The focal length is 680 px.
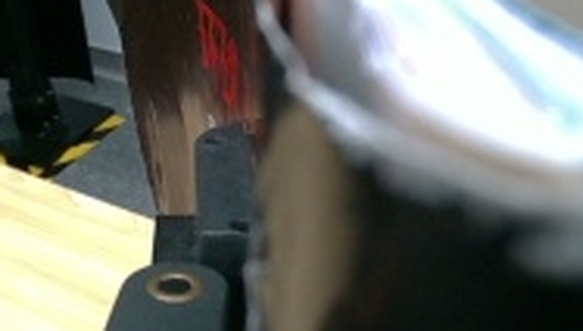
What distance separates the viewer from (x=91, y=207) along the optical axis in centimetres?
64.5

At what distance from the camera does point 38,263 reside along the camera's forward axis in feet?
1.927

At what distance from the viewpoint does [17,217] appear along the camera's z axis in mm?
636

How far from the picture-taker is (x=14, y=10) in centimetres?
159.7

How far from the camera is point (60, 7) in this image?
163.1cm

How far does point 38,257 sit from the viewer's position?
592 mm

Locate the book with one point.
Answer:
[419,276]

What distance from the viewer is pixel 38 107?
177.4 centimetres
